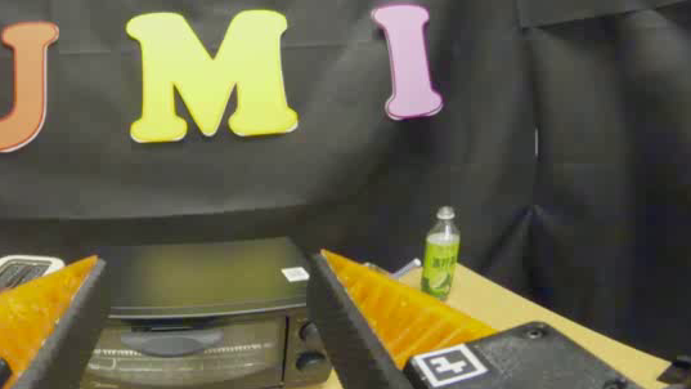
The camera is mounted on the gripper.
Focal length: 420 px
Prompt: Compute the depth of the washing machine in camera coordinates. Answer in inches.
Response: not in this picture

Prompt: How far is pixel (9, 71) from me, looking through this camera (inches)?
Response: roughly 24.2 in

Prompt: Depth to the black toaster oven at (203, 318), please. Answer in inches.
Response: roughly 16.2 in

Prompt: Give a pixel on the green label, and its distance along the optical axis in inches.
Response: (440, 256), 28.6 in

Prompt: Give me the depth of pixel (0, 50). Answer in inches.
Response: roughly 23.6 in

